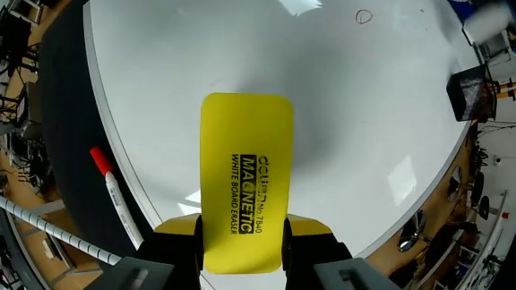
**Question:** Edge to edge, how wide is the yellow eraser in inches?
**Answer:** 1.7 in

**Question:** In three-dimensional space, how far apart are the marker at 101,162 and the yellow eraser at 247,131 in inches?
**Answer:** 7.6 in

**Question:** Of the yellow eraser and the marker, which has the smaller depth?
**Answer:** the yellow eraser

